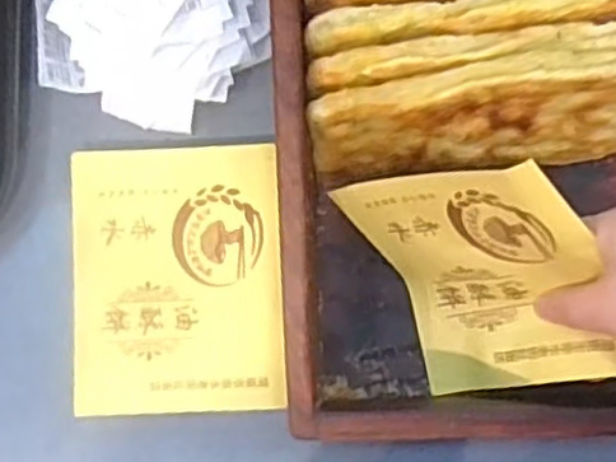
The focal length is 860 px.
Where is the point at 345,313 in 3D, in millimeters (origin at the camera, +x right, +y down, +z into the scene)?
(20, 45, 466)

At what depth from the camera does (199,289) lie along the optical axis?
0.47 meters

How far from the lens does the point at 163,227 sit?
47.2 centimetres

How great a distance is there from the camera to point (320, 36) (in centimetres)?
39.6

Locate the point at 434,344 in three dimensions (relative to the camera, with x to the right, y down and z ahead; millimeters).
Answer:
(67, 60, 458)

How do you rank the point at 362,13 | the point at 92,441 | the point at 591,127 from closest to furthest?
the point at 362,13 < the point at 591,127 < the point at 92,441

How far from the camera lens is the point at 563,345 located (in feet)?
1.36

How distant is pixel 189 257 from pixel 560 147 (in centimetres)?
20.5

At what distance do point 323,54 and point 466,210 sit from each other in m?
0.10

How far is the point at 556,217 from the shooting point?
14.52 inches

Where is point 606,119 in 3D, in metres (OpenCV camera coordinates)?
(0.148, -0.055, 0.427)

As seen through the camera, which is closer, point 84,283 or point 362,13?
point 362,13

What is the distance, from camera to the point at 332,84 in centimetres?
40.1

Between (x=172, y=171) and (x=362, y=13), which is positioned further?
(x=172, y=171)

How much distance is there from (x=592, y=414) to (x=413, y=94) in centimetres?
16.9

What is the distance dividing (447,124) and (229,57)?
12.4 cm

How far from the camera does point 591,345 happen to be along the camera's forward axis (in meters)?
0.40

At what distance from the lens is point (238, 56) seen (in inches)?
18.25

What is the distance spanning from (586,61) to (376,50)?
0.311ft

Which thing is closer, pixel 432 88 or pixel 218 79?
pixel 432 88

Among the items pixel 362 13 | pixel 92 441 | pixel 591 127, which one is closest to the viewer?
pixel 362 13

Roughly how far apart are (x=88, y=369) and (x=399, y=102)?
0.716 ft

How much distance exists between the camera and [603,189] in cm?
46.3
